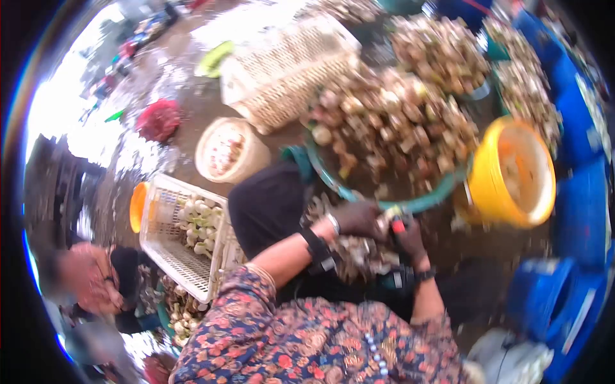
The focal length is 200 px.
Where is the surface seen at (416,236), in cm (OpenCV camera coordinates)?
(19.6, 8.9, 38.0)

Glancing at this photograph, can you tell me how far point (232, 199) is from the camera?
41.2 centimetres

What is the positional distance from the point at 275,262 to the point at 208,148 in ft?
2.102

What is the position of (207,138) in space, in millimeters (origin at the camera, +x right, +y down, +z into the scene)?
(-466, -227, 672)

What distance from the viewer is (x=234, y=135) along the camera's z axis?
807 millimetres

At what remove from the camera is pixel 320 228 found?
365 mm

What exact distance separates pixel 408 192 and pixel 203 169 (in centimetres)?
73.7

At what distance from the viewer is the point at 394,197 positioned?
0.610m

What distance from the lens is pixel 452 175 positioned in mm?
550

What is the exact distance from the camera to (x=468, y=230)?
614mm

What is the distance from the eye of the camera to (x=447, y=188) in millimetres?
556

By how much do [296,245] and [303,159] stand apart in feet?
1.046

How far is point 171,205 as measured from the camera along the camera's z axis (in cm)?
77.8

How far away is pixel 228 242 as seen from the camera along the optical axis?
1.890ft

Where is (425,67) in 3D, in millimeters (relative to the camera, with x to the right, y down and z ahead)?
(383, -484, 562)

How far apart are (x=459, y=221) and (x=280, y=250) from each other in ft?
2.167

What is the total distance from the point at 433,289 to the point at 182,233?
1169 millimetres

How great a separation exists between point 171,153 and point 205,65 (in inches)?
27.43
